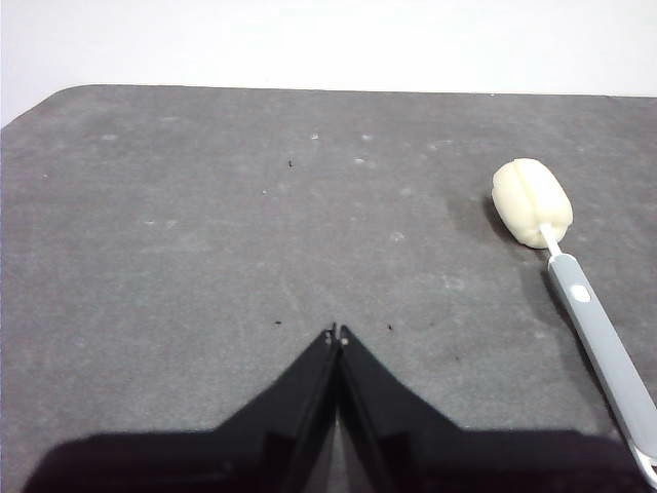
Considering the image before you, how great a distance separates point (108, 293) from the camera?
31.4 centimetres

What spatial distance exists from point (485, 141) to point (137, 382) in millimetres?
472

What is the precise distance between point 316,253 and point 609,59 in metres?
0.61

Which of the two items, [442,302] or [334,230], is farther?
[334,230]

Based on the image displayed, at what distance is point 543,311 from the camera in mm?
317

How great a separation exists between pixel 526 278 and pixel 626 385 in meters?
0.11

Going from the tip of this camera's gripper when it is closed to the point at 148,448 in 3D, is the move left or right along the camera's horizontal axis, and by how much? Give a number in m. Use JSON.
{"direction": "left", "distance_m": 0.022}

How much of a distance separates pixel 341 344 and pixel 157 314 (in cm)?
21.6

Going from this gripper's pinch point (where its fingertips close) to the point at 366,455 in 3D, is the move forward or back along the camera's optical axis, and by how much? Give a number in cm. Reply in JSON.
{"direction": "back", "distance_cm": 4.9}

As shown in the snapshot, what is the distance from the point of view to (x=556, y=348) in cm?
28.9

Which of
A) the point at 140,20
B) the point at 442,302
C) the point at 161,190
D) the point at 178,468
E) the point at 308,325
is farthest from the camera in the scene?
the point at 140,20

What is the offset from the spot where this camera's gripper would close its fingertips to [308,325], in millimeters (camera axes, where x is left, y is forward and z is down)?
(18, 163, 23)

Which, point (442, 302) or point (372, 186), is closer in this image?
point (442, 302)

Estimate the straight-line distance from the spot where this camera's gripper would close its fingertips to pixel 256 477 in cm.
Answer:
8.1

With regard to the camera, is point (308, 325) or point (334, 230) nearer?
point (308, 325)

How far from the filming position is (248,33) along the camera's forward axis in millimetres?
660

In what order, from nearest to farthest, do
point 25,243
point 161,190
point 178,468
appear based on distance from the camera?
point 178,468, point 25,243, point 161,190

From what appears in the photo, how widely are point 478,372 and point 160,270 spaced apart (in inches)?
8.89

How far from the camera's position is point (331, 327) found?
29.4 centimetres

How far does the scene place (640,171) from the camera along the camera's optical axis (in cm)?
51.5

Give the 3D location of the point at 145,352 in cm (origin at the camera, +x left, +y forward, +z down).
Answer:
(11.1, 27.2, 6.1)

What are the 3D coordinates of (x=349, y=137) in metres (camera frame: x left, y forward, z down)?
(-0.016, 0.563, -0.133)

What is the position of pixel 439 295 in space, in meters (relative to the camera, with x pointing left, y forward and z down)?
(-0.072, 0.326, 0.034)

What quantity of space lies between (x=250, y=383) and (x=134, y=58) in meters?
0.59

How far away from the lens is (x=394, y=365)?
272mm

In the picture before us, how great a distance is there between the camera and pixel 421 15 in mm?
657

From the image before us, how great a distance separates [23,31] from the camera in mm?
644
